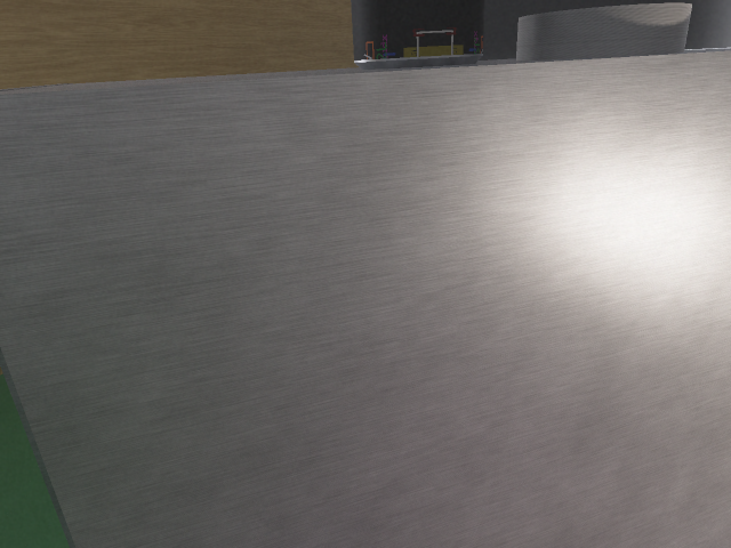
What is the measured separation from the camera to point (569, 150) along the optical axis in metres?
0.244

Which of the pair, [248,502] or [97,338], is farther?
[248,502]

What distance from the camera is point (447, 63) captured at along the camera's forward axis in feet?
0.875

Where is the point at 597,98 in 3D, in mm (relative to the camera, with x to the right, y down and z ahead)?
(110, -83, 239)

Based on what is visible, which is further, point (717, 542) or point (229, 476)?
point (717, 542)

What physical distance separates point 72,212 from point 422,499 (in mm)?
235

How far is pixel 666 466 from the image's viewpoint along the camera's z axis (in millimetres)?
368

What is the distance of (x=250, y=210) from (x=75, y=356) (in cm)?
9.0

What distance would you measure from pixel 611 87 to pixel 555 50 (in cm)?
5.4

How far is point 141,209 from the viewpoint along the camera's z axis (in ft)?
0.622

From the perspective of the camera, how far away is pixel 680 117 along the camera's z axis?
260 mm

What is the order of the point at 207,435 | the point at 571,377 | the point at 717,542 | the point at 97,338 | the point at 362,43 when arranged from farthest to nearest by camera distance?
1. the point at 717,542
2. the point at 571,377
3. the point at 362,43
4. the point at 207,435
5. the point at 97,338

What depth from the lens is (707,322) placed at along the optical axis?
0.326 metres

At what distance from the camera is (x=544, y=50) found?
28.5cm

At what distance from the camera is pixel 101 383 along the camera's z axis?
208 mm

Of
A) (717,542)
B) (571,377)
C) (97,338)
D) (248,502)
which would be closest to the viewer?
(97,338)

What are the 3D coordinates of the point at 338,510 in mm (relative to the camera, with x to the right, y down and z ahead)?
(-15, 129, 276)

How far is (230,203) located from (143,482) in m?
0.135

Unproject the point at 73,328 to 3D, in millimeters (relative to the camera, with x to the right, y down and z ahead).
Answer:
(-113, 21, 196)

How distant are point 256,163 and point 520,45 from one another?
0.197 metres

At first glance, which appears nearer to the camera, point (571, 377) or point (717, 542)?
point (571, 377)

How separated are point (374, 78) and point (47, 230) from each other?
0.134m

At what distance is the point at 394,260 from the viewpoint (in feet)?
0.766
